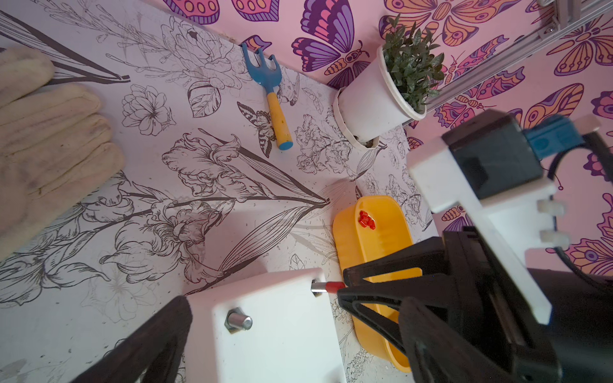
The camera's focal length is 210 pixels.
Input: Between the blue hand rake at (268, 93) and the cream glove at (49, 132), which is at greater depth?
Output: The blue hand rake.
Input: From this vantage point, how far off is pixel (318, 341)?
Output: Approximately 7.2 inches.
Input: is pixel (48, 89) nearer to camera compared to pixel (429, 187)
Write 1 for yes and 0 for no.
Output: 0
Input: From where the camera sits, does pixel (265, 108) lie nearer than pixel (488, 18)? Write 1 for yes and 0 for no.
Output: 1
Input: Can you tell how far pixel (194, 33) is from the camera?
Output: Approximately 13.4 inches.
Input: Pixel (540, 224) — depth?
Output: Approximately 4.2 inches.
